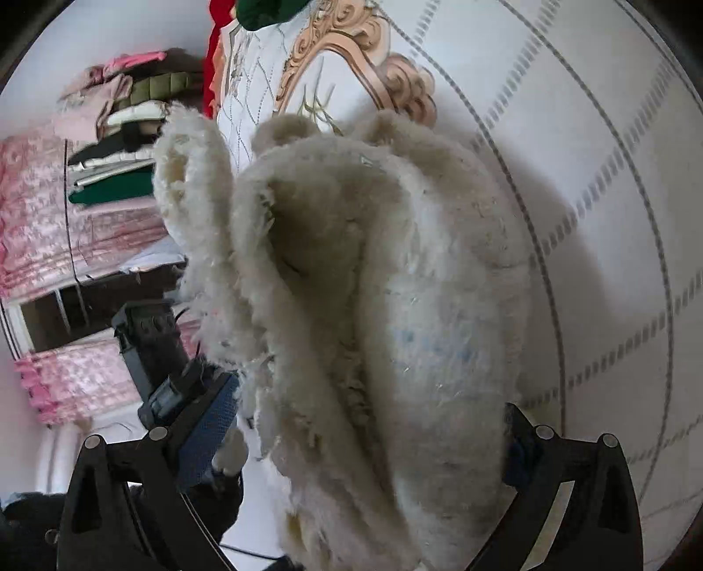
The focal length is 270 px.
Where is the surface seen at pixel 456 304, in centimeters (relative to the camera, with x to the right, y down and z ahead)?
(2.6, 0.2, 6.5)

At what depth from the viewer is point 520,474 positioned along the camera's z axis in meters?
0.06

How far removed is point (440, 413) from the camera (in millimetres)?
69

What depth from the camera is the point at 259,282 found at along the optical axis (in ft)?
0.25

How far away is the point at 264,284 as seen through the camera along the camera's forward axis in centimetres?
7.5

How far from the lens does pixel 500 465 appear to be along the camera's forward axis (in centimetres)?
6.5

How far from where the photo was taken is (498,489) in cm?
6.4

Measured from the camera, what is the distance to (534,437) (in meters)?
0.06

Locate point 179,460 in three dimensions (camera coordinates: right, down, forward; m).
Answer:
(-0.049, 0.047, 0.054)

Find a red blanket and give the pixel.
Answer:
(208, 77)

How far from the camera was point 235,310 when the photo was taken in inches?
3.02
